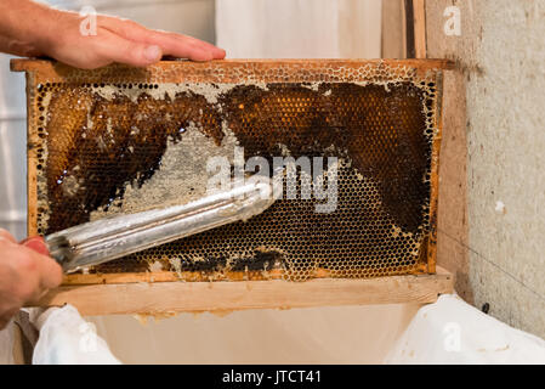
depth from camera for the point at [421, 298] Answer: 85.1 cm
How far would I have to move to get from the honeycomb frame at pixel [238, 78] to the wooden beam at pixel [248, 294] in a straight line? Answer: 23.6 cm
Depth of the honeycomb frame at pixel [238, 78] from the viewer? Answer: 80.4 cm
Checking: how far is the wooden beam at pixel [248, 294] from my camera right now? Answer: 83.6 cm
For this image, is the metal uncapping knife less than 100 cm away from the camera? (yes/no) Answer: yes
please estimate depth for the point at [317, 95] Answer: 81.4 cm
